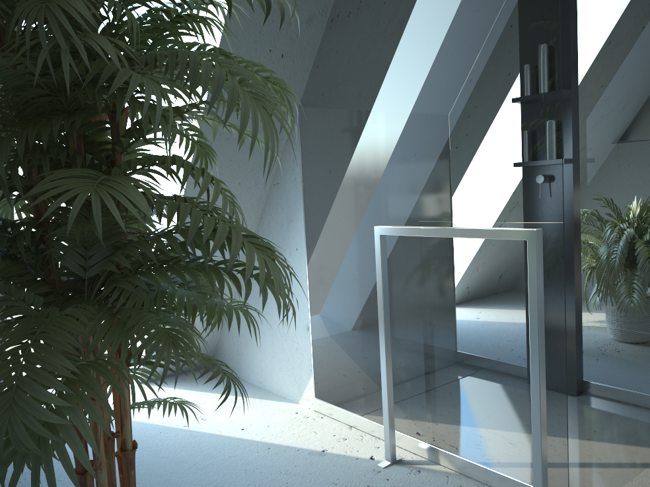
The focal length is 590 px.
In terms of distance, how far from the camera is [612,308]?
8.43 ft

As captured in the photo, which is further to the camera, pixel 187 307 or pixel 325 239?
pixel 325 239

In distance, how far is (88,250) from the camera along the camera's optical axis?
109cm

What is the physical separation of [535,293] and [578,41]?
1.52m

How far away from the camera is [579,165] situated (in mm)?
2618

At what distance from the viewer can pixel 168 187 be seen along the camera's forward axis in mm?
2631

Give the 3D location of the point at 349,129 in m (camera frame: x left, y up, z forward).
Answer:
(-0.10, 0.45, 2.29)

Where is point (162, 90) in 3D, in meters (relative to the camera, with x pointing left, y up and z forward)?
(0.25, 0.24, 0.90)

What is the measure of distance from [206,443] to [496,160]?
5.19 ft

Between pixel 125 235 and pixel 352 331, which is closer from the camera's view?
pixel 125 235

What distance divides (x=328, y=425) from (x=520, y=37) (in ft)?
5.50

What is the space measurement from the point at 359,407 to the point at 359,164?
0.99 metres

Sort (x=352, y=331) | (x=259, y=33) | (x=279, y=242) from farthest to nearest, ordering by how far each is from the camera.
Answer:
(x=279, y=242)
(x=352, y=331)
(x=259, y=33)

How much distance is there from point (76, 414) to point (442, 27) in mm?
1605

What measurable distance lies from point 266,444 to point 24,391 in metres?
1.64

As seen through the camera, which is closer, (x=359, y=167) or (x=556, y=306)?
(x=556, y=306)

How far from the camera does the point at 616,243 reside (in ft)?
8.29

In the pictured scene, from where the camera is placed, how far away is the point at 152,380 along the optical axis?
167cm

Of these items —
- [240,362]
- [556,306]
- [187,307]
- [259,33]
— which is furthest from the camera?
[240,362]

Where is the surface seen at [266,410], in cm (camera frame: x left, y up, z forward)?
(27, -77, 270)

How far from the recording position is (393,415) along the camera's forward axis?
211 cm

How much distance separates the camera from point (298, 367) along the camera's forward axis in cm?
274

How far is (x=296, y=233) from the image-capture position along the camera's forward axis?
2643mm
